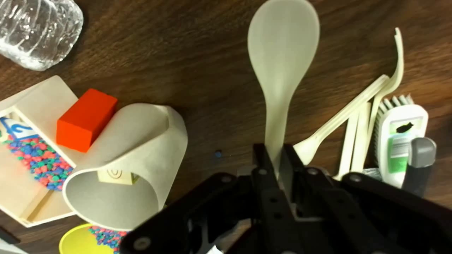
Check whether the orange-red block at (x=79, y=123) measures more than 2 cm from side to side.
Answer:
yes
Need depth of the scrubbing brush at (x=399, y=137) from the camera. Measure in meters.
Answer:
0.250
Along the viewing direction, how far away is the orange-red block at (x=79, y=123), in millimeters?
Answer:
226
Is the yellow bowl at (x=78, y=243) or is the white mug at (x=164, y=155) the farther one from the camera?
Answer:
yellow bowl
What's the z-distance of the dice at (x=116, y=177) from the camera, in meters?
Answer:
0.256
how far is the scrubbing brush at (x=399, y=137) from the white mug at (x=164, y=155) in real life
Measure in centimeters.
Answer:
22.1
